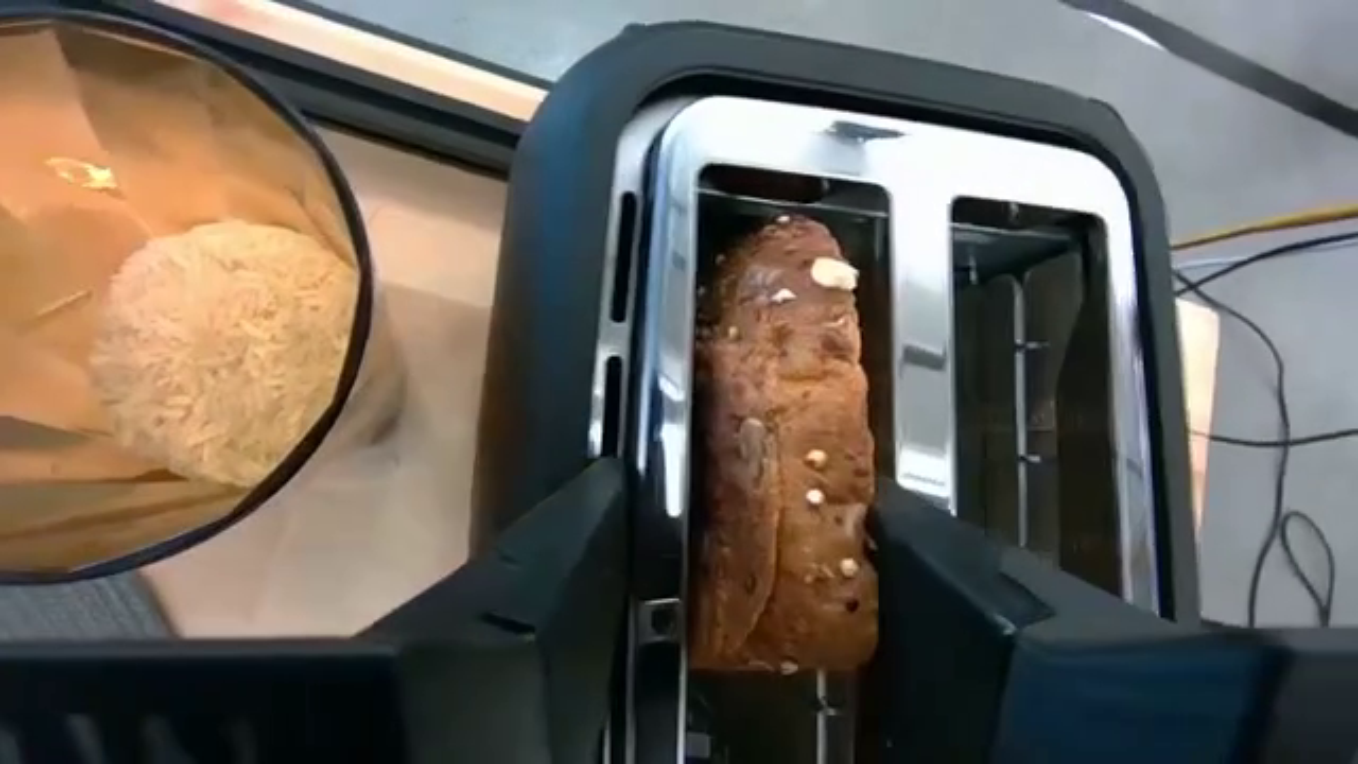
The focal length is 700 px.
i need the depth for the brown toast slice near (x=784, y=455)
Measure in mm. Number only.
92

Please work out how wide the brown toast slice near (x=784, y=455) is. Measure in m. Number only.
0.023

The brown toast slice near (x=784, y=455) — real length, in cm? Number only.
6.7

